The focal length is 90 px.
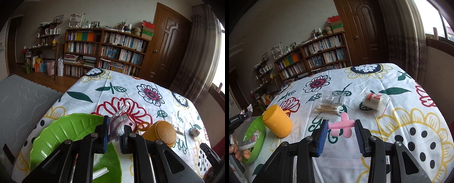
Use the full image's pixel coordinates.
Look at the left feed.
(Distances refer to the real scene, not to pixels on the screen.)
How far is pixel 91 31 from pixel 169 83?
1933 mm

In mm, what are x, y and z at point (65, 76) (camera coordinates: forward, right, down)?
(1757, -1105, -444)

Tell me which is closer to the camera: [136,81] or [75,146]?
[75,146]

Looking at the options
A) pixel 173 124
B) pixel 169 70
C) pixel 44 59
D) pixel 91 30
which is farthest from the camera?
pixel 44 59

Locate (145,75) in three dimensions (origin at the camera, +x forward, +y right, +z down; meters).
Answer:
(1.676, 0.676, -0.409)

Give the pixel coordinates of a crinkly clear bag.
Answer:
(118, 124)

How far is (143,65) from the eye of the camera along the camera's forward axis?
1.487 meters

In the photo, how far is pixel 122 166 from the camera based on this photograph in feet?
0.468

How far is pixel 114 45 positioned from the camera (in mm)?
1296

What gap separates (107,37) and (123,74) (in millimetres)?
1196

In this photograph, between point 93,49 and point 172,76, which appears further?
point 172,76

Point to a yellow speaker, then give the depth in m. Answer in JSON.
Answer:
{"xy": [162, 133], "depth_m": 0.138}

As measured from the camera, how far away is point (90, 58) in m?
1.492

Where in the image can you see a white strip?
[100, 172]

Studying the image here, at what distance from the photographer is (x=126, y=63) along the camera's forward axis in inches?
57.70

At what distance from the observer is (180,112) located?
13.18 inches

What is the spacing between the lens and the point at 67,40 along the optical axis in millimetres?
1310

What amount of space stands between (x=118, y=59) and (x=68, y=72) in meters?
1.143

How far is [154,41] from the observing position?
4.174 feet

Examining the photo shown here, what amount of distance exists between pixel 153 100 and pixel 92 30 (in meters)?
1.600
